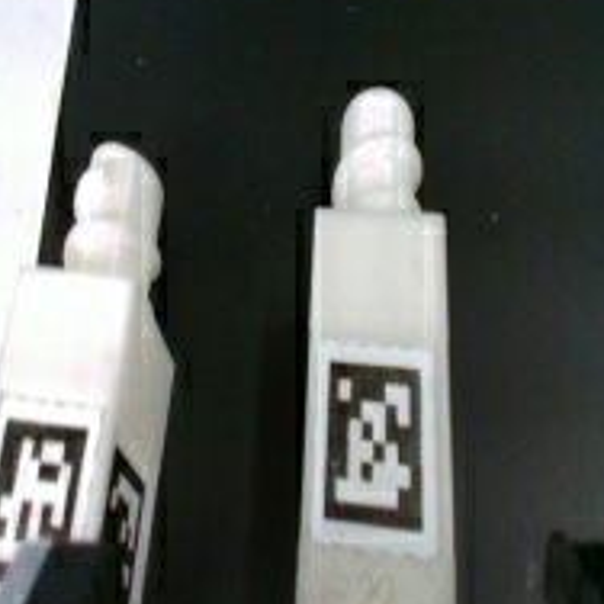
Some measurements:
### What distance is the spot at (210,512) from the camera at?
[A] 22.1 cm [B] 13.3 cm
B

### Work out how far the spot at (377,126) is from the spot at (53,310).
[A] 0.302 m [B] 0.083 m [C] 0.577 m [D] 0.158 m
B

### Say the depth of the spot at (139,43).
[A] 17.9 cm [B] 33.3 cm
A

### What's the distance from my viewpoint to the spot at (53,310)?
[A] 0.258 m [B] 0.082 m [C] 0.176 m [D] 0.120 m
D

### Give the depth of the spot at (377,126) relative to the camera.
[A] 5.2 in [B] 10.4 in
A

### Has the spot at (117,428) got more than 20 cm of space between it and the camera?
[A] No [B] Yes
A

